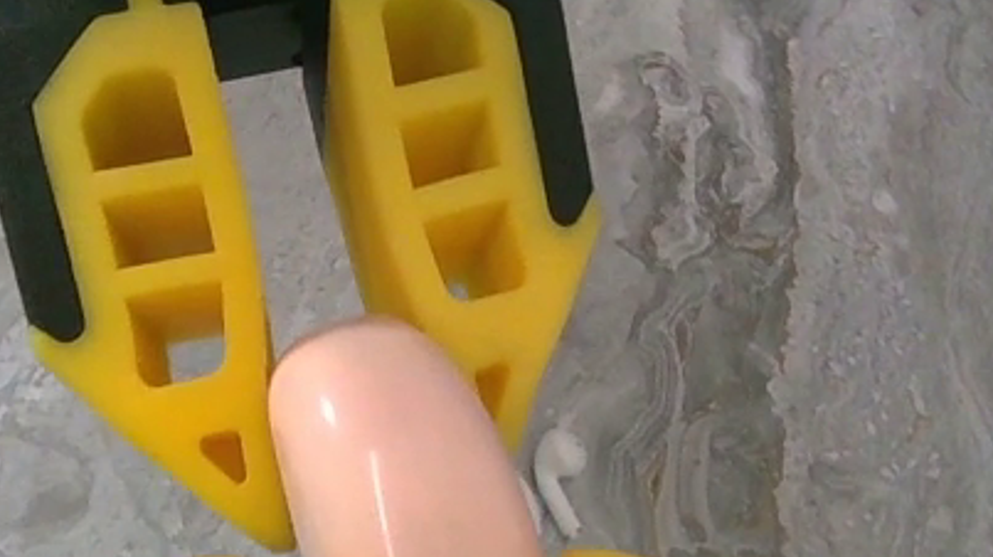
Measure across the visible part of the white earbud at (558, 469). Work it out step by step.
Actual size ≈ 2.7 cm
Edge pixels: (555, 520), (562, 429)
Size in the image = √((562 - 555)² + (520 - 429)²) = 91 px
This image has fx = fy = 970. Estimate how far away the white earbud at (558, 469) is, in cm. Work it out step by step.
Depth = focal length · actual size / size in the image = 970 · 2.7 / 91 = 28.8 cm
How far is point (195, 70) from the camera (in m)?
0.103
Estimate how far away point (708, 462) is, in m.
0.311
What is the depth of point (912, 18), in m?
0.438
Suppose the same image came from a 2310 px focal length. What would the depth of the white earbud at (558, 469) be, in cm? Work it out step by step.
Depth = focal length · actual size / size in the image = 2310 · 2.7 / 91 = 68.5 cm
